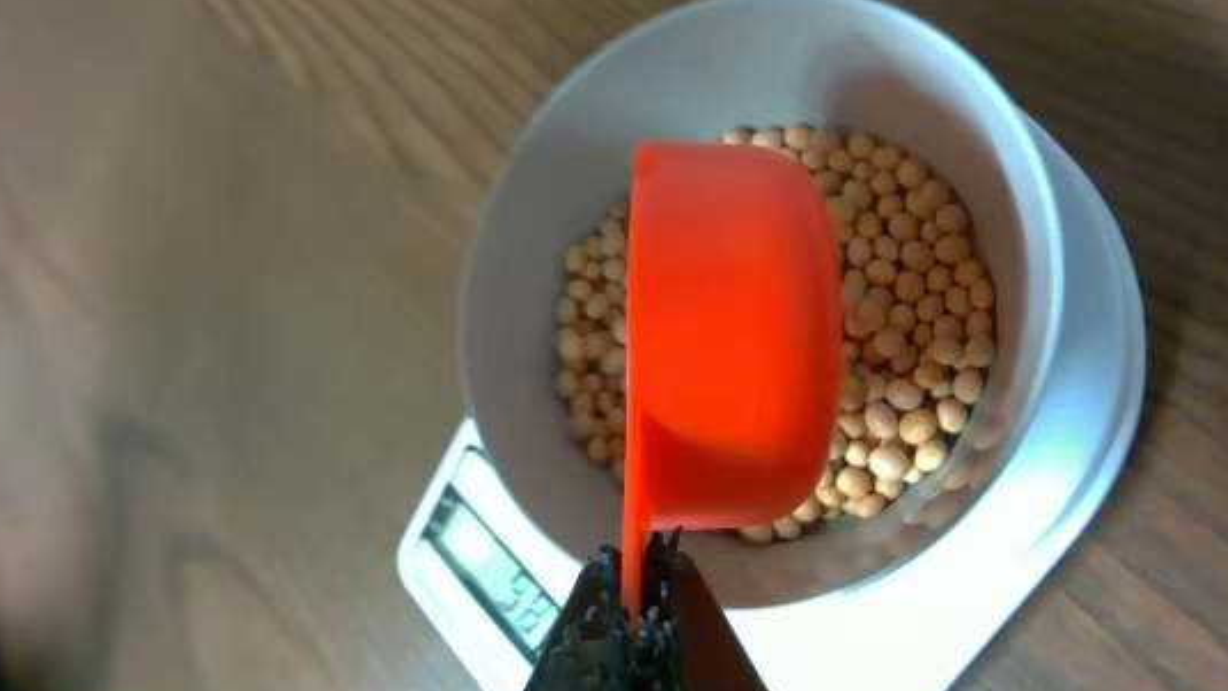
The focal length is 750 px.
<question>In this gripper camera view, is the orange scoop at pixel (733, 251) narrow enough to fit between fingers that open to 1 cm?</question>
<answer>nope</answer>
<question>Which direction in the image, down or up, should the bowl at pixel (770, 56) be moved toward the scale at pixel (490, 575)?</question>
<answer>down</answer>
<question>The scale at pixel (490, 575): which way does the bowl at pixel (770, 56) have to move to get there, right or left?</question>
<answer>left</answer>
